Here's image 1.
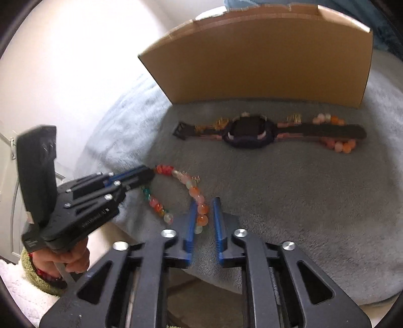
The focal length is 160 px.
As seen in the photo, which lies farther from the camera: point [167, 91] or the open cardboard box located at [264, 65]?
point [167, 91]
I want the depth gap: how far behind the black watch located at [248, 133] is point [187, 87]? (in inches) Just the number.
1.7
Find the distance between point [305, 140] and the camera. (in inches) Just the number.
5.4
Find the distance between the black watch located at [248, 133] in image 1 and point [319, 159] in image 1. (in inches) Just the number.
3.2
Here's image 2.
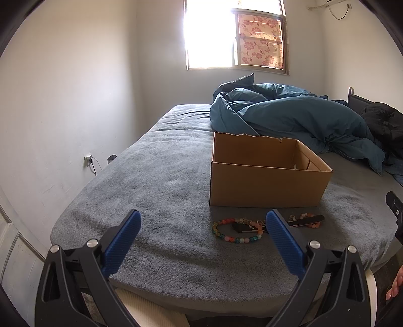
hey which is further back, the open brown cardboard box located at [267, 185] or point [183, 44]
point [183, 44]
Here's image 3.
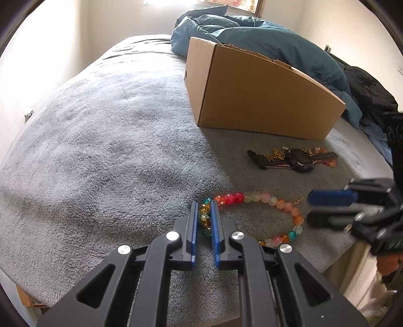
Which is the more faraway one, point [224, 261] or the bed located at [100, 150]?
bed located at [100, 150]
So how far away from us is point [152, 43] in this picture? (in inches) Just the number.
25.6
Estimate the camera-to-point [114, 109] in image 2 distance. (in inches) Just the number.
57.7
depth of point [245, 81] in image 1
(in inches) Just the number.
6.3
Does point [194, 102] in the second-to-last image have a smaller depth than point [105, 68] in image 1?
No
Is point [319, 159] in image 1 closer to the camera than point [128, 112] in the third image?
Yes
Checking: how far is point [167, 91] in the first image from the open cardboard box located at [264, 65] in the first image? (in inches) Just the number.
5.9
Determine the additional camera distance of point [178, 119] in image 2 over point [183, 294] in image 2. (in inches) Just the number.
34.8
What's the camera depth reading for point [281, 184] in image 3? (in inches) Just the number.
6.6
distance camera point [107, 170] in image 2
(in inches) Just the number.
19.8
